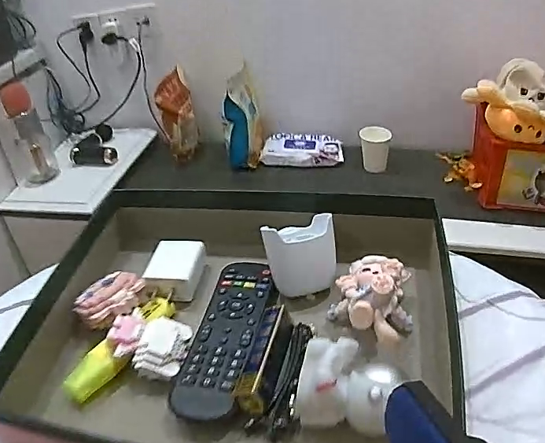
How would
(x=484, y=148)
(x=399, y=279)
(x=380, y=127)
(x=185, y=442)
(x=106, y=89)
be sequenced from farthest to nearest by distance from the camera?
(x=106, y=89)
(x=380, y=127)
(x=484, y=148)
(x=399, y=279)
(x=185, y=442)

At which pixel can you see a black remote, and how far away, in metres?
(220, 346), 0.316 metres

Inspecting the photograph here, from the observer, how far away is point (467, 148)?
116.2 cm

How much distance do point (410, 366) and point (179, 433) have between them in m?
0.159

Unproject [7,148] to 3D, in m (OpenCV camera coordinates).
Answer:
(-0.661, -0.195, 1.087)

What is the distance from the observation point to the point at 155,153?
1261mm

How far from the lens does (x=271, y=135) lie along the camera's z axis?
1.248 metres

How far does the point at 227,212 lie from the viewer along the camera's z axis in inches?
16.04

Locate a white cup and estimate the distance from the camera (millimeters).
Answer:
(296, 257), 347 millimeters

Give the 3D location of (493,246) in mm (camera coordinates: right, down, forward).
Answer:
(433, 42, 875)

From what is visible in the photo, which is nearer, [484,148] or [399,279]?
[399,279]

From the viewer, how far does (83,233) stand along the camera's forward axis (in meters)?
0.370

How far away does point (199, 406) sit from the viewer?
27.5cm

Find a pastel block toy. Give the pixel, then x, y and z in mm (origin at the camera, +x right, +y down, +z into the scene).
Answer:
[108, 295], at (-118, 54, 334)

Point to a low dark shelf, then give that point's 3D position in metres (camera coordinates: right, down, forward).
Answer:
[346,173], at (0.172, -0.110, 1.112)

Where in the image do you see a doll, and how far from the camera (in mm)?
[370,295], 307 mm

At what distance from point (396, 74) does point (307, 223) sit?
2.711ft

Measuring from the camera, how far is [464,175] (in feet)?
3.495

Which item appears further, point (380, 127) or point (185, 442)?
point (380, 127)

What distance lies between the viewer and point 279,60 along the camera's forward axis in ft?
3.728

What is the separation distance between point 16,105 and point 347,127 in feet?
2.648

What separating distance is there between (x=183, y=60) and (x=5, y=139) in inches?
19.58
